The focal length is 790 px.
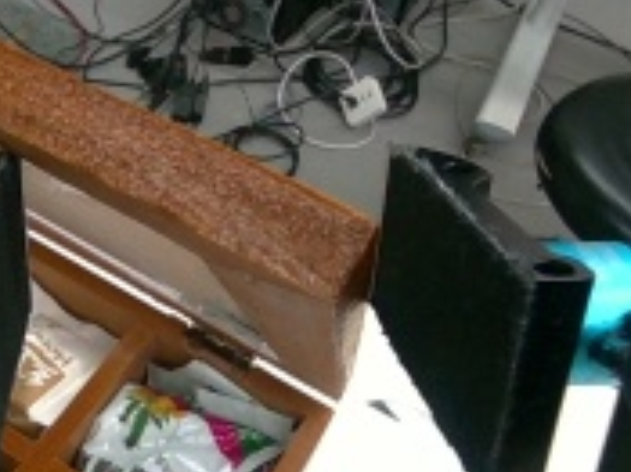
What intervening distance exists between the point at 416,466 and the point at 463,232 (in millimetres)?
227

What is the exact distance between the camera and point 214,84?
1.517 m

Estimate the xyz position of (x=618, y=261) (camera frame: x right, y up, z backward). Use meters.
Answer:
(0.033, -0.003, -0.097)

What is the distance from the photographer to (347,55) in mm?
1599

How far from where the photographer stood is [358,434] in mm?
310

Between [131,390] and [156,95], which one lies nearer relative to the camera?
[131,390]

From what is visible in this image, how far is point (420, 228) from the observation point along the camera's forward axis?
4.22 inches

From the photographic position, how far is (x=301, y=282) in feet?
0.348

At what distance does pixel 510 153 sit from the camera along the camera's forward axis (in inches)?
59.72

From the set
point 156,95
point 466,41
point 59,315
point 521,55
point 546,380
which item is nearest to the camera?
point 546,380

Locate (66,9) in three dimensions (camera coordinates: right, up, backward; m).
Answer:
(-0.519, 0.481, -1.586)

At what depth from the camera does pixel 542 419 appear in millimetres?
92

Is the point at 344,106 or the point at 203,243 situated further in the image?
the point at 344,106

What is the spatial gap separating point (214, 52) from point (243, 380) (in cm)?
139.0

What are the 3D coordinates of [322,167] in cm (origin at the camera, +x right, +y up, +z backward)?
(0.6, 12.0, -142.3)

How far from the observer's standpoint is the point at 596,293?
9.4cm

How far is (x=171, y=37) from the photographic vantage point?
1549mm

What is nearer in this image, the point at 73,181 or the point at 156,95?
the point at 73,181

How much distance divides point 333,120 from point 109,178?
1.408m

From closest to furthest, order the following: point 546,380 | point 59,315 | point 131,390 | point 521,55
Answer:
1. point 546,380
2. point 131,390
3. point 59,315
4. point 521,55

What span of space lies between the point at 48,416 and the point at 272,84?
135.9 centimetres

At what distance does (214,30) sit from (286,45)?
14.8 cm
